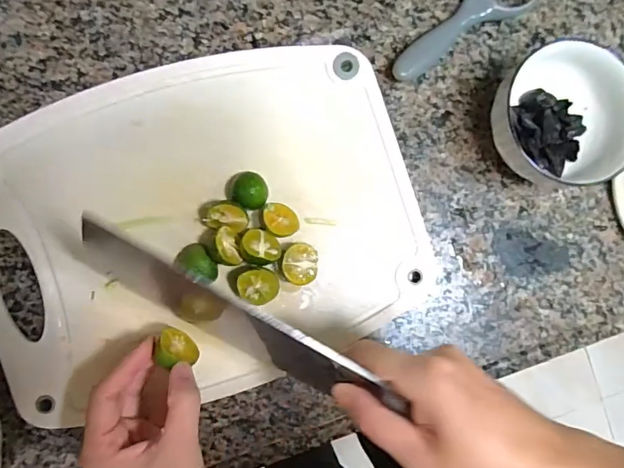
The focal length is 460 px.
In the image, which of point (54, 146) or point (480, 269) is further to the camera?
point (480, 269)

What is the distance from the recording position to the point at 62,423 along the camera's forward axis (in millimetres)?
337

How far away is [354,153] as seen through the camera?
0.383 m

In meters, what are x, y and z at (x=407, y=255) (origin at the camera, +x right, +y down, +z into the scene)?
(0.078, 0.017, 0.385)

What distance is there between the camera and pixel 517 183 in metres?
0.415

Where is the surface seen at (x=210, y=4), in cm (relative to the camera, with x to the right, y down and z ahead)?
(-8.4, -18.9, 37.5)

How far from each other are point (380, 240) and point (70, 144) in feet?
0.838

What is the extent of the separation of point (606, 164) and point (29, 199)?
457 millimetres

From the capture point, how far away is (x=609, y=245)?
0.433 m

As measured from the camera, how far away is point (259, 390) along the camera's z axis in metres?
0.372

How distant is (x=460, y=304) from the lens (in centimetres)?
40.3

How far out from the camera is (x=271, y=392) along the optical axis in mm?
373

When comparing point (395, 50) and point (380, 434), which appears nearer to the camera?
point (380, 434)

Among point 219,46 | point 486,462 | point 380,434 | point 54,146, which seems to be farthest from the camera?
point 219,46

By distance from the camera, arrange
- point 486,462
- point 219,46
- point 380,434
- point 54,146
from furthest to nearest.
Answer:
point 219,46
point 54,146
point 380,434
point 486,462

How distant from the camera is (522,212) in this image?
417 millimetres

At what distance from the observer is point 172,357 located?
1.017 feet

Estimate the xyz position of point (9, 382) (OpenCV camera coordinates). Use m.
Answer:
(-0.227, 0.112, 0.332)

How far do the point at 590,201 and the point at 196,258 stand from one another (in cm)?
34.9

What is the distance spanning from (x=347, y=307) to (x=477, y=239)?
13.0 centimetres

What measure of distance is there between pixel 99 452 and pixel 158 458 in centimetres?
3.8

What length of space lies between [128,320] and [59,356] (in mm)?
57

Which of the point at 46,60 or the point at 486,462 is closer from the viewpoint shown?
the point at 486,462
